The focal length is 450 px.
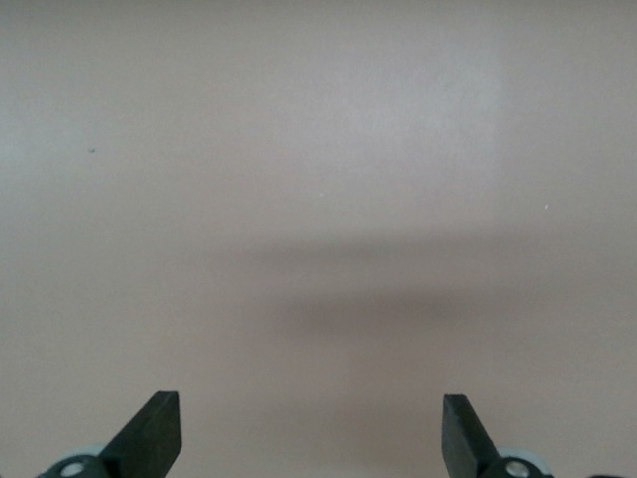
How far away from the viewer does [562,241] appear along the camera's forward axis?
53.1 centimetres

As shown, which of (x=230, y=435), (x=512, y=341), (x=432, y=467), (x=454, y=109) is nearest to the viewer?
(x=454, y=109)

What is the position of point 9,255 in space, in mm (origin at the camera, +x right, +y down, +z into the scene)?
(-441, 23, 656)

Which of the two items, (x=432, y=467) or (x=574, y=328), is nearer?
(x=574, y=328)

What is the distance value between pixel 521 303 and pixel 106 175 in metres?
0.569

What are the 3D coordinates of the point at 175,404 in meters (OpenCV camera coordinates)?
(-0.050, 0.058, 0.160)

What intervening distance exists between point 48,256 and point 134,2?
36.3 centimetres

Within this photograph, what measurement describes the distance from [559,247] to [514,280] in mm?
67

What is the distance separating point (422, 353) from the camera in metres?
0.584

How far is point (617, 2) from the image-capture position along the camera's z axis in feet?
1.562

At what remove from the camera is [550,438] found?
0.577 metres

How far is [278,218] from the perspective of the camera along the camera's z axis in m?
0.583

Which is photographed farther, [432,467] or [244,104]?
[432,467]

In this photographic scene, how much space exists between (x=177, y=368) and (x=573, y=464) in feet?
1.825

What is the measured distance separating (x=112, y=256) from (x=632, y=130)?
2.234ft

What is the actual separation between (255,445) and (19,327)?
1.273 feet

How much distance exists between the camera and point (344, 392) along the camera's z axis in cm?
61.2

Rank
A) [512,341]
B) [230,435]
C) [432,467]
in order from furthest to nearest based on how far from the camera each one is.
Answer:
[230,435], [432,467], [512,341]

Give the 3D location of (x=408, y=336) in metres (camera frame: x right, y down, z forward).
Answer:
(0.118, 0.129, 0.583)

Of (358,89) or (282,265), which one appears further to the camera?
(282,265)

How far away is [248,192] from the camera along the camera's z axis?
0.583 metres

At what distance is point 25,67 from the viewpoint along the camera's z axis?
23.66 inches

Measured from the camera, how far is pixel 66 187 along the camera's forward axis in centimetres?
62.3
